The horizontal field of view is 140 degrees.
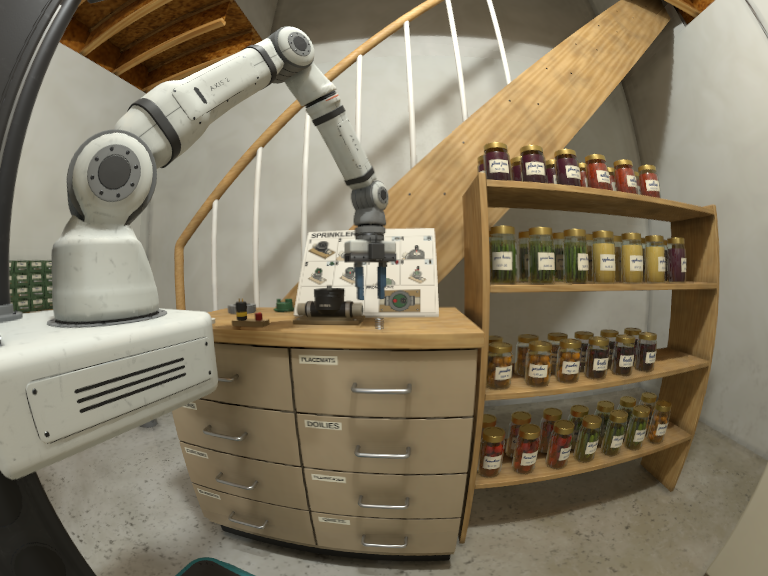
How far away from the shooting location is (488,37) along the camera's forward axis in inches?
73.44

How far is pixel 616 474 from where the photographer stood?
101.6 cm

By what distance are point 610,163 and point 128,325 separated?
9.038 ft

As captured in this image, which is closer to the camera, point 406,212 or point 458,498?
point 458,498

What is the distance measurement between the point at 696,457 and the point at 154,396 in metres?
2.114

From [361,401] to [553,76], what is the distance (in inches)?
58.42

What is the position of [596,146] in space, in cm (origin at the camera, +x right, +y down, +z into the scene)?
(163.0, -108.6, 185.1)

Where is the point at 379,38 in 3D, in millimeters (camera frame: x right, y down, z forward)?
(-20, -1111, 1089)

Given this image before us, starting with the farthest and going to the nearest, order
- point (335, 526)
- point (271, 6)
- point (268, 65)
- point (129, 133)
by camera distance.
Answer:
1. point (271, 6)
2. point (335, 526)
3. point (268, 65)
4. point (129, 133)

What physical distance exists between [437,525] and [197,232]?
2445 millimetres

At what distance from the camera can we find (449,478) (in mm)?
667

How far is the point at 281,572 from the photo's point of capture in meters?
0.685

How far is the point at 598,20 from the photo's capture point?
96.5 cm

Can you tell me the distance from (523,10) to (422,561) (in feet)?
12.150

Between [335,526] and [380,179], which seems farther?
[380,179]

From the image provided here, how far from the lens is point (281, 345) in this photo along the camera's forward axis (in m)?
0.671

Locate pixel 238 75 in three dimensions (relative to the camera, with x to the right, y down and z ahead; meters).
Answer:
(-0.221, -0.322, 0.364)

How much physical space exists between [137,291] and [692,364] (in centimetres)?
150.7

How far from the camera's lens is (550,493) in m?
1.025

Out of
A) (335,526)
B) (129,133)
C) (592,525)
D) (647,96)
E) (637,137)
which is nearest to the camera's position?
(129,133)

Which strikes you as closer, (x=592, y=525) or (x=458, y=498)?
(x=458, y=498)

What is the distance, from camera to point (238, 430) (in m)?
0.708

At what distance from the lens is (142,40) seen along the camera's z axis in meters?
1.398
